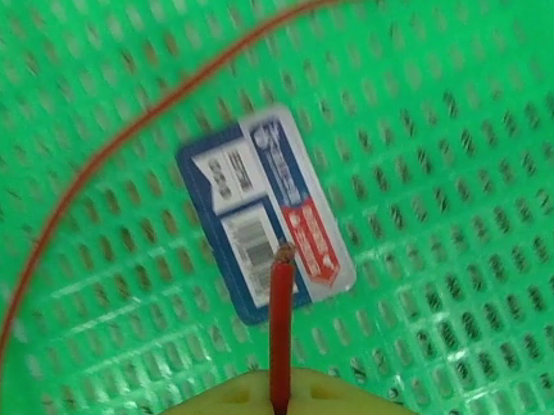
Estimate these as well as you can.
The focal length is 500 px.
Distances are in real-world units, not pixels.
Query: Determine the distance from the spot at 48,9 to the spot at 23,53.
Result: They're about 0.015 metres apart.
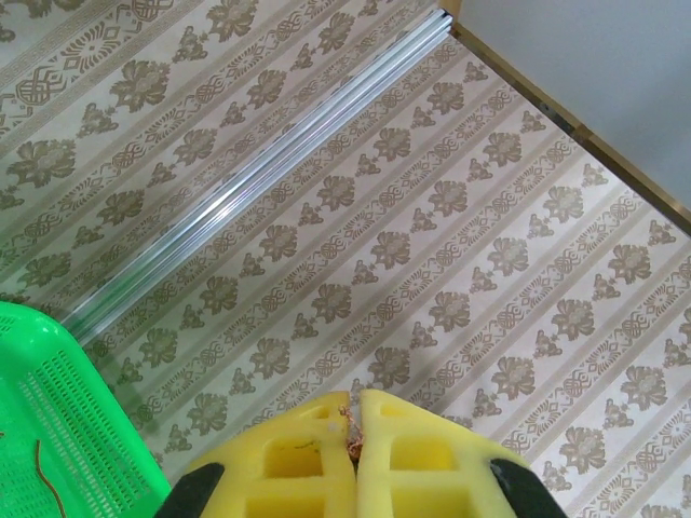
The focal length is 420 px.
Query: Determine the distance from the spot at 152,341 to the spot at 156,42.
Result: They're about 0.477 metres apart.
